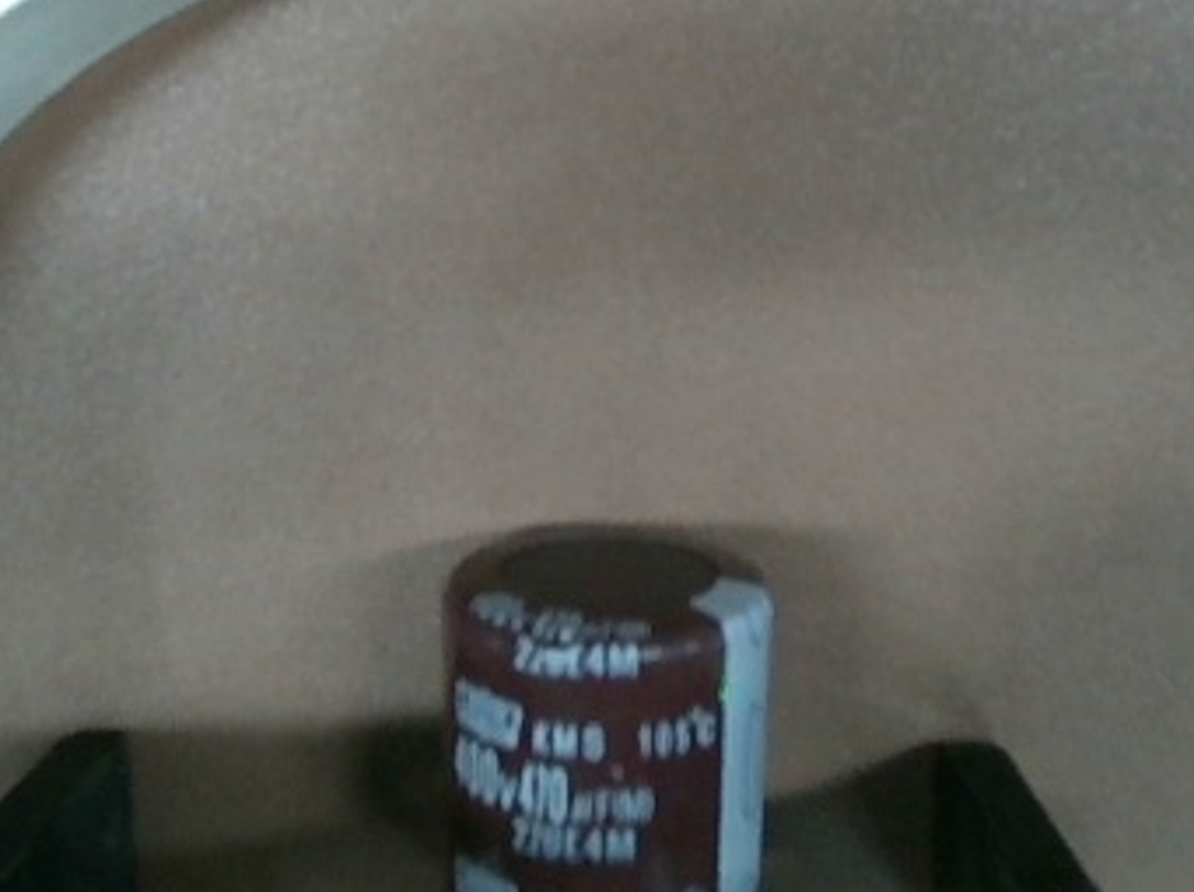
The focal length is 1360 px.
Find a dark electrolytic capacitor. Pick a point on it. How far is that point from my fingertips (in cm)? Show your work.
Where the fingertips would meet: at (535, 810), depth ≈ 16.4 cm
Dark electrolytic capacitor: at (604, 652), depth ≈ 11.2 cm
Forward = object depth - fingertip depth = 11.2 - 16.4 = -5.2 cm
Right of the fingertips ≈ 0.9 cm
Down from the fingertips ≈ -3.3 cm
Straight-line distance = √(forward² + right² + down²) = √((-5.2)² + 0.9² + (-3.3)²) = 6.2 cm
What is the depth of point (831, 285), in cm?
13.3
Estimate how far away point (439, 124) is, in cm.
13.2
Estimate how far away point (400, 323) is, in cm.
13.5
